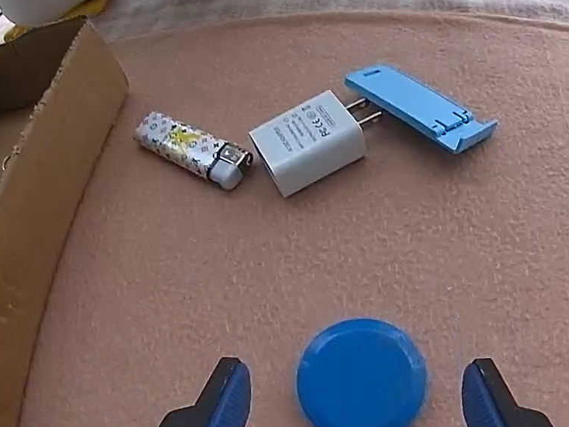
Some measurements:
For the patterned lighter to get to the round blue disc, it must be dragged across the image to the right.
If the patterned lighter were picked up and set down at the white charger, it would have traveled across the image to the right.
